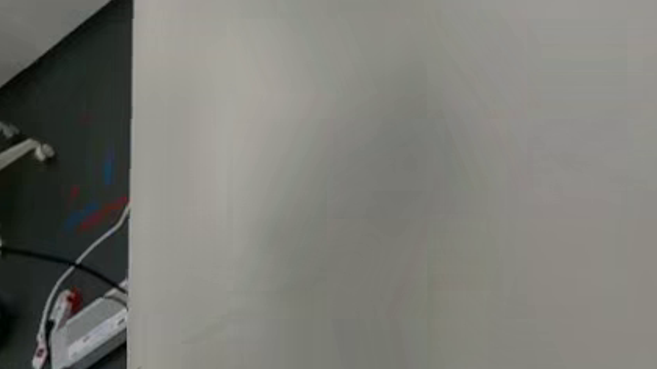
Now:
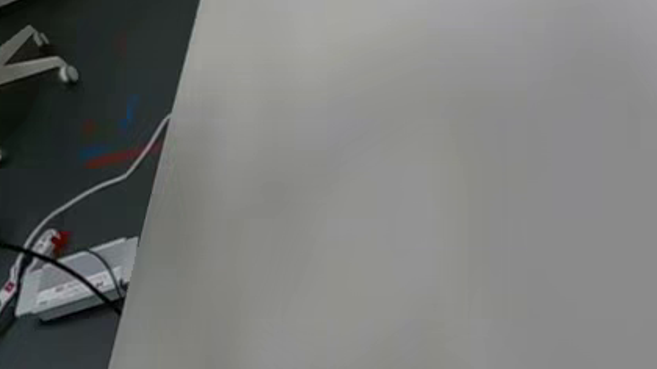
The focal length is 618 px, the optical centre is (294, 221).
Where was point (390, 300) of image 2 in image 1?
[316, 140]
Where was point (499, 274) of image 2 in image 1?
[385, 93]
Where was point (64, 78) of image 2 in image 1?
[41, 157]
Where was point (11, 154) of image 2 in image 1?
[11, 238]
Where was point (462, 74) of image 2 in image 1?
out of view
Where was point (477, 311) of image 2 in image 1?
[375, 121]
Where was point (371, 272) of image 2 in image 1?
[299, 129]
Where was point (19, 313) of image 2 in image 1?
out of view
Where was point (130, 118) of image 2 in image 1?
[111, 173]
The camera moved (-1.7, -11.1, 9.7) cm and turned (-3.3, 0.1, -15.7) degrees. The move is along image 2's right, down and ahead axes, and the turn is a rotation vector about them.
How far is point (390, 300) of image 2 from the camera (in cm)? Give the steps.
Same point in image 1: (316, 140)
Lens distortion: small
Without the rotation = (316, 140) rotated by (3.3, -0.1, 15.7) degrees = (341, 113)
Parallax in y = 113 - 300 = -187 px
Pixels from centre = 113 - 221 = -108 px
Depth = (focal length * move down - pixels from centre * move ahead) / parallax = (618 * (-11.1) - (-108) * 9.7) / (-187) = (-6859.8 - (-1047.6)) / (-187) = -5812.2 / (-187) = 31.1 cm
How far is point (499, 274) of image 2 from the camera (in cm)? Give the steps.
Same point in image 1: (385, 93)
Lens distortion: small
Without the rotation = (385, 93) rotated by (3.3, -0.1, 15.7) degrees = (422, 86)
Parallax in y = 86 - 274 = -188 px
Pixels from centre = 86 - 221 = -135 px
Depth = (focal length * move down - pixels from centre * move ahead) / parallax = (618 * (-11.1) - (-135) * 9.7) / (-188) = (-6859.8 - (-1309.5)) / (-188) = -5550.3 / (-188) = 29.5 cm
